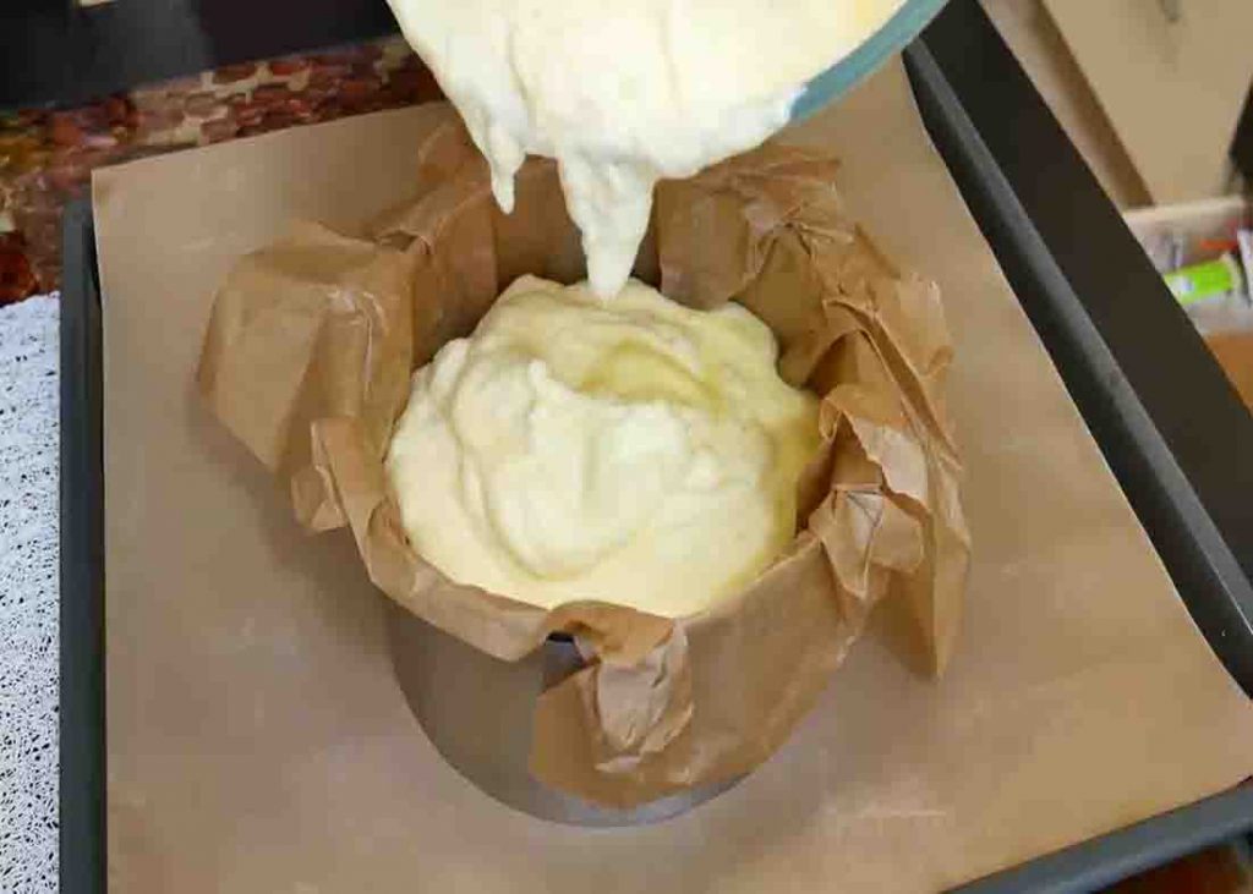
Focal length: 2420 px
Edge to edge, the brown parchment paper at (712,251) spans 11 inches.
From the viewpoint of this photo, the brown parchment paper at (712,251) is 37 inches away.
